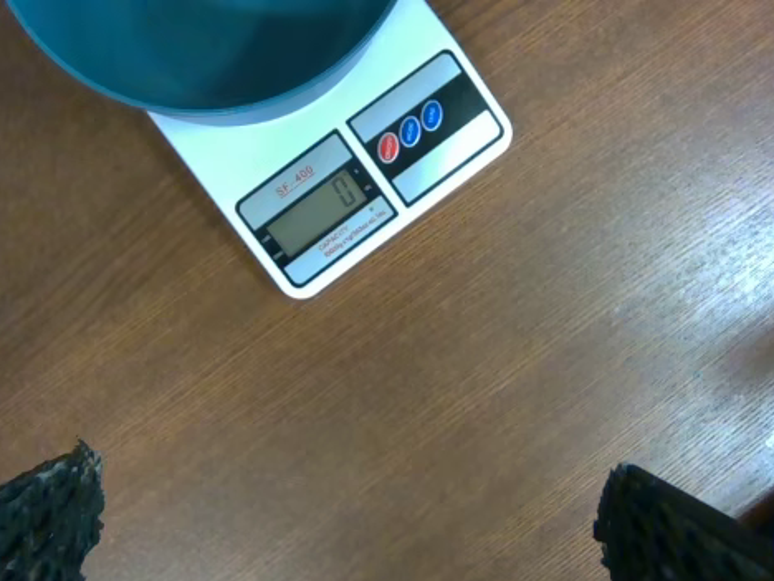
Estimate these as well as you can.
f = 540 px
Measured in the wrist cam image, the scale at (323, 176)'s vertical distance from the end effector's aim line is 0.5 cm up.
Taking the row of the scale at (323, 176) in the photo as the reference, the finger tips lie below it.
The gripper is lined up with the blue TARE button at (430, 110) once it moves 3.8 cm right and 3.7 cm up.
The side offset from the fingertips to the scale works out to 1.9 cm left.
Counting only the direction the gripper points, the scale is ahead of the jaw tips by 21.1 cm.
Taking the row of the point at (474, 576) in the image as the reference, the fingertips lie above it.
